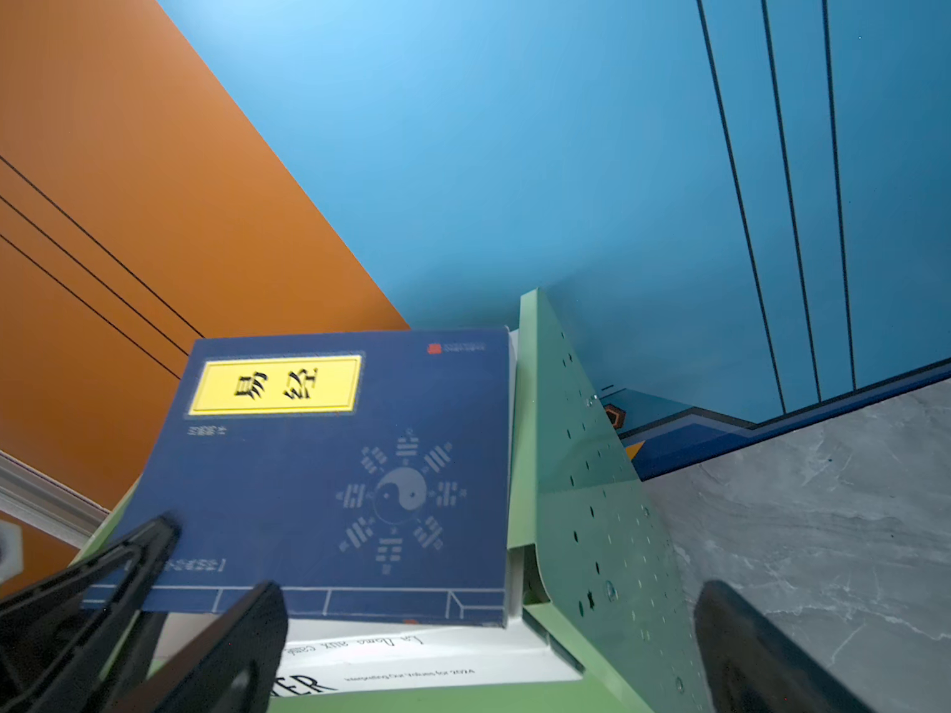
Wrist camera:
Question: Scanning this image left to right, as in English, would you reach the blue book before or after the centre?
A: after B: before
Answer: B: before

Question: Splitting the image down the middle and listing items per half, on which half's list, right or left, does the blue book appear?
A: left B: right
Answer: A: left

